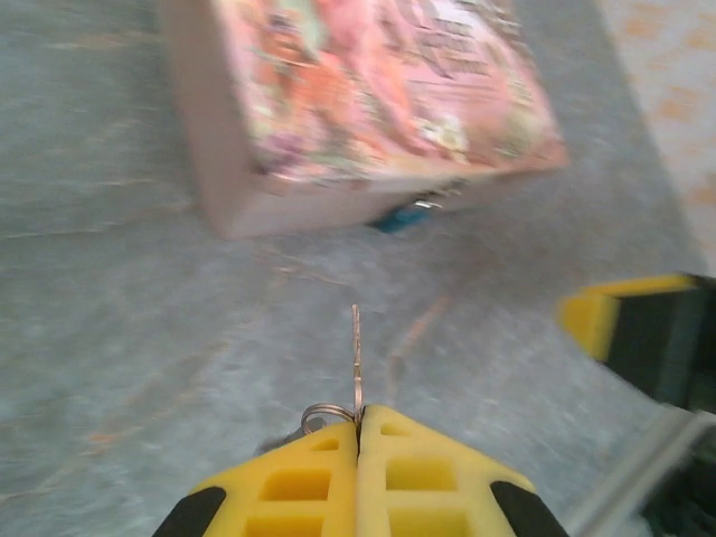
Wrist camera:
Query: How far is the spot at pixel <524, 476> from where the picture was taken?
A) 184 mm B) 332 mm
Result: B
Query: Please tell me the depth of the spot at pixel <333, 289> as seen from the camera.
A) 282 mm B) 532 mm C) 1001 mm
Result: A
Query: Looking at this photo, what's the depth of the spot at pixel <650, 360>?
A) 106 mm B) 210 mm
Result: B
Query: How far off is the spot at pixel <358, 30> from whoever took this picture?
A) 673 mm B) 229 mm C) 393 mm D) 1153 mm
Result: B
Query: Checking: how far is the spot at pixel <77, 511> from my camera right now?
A) 69 mm B) 304 mm C) 113 mm D) 185 mm
Result: D
